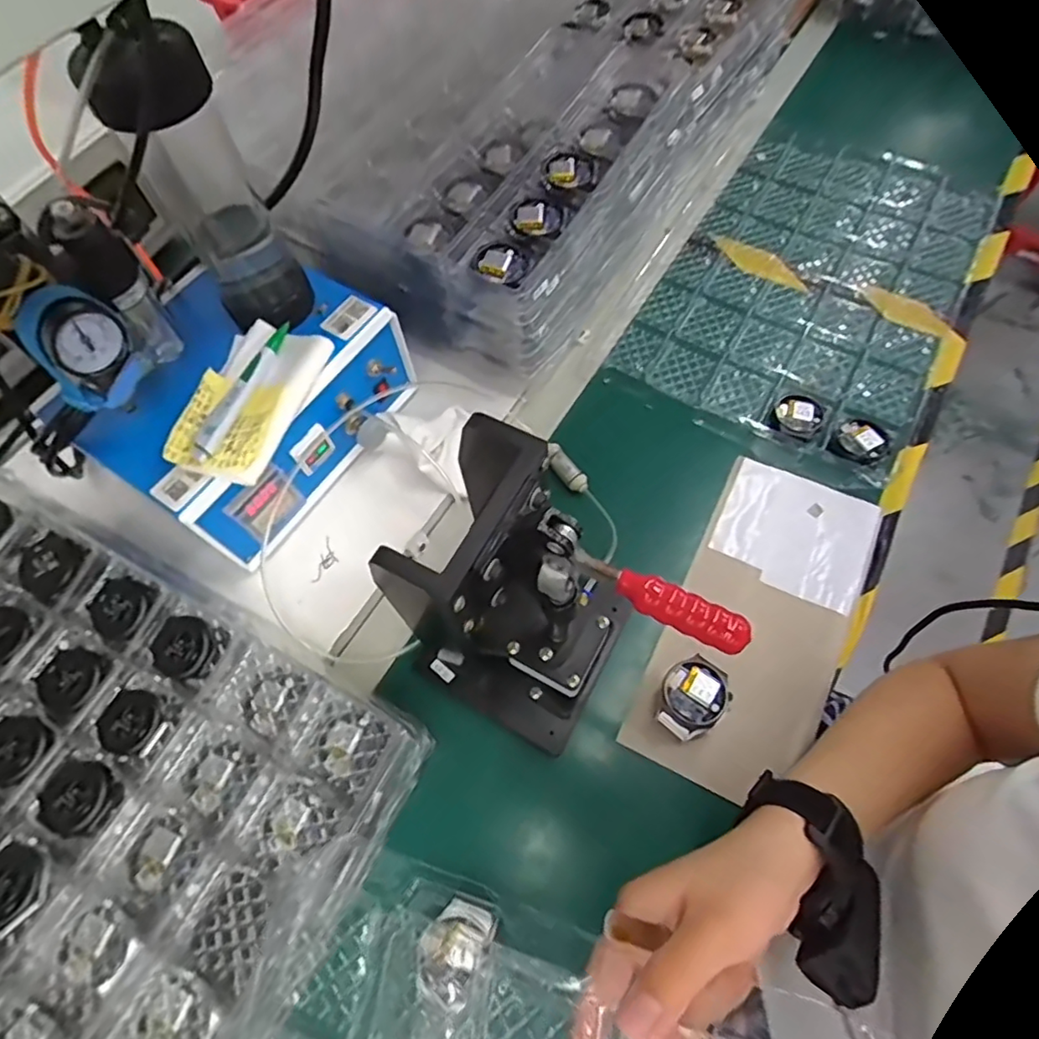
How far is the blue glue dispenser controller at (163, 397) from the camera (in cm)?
50.7
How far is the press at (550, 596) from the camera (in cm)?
35.6
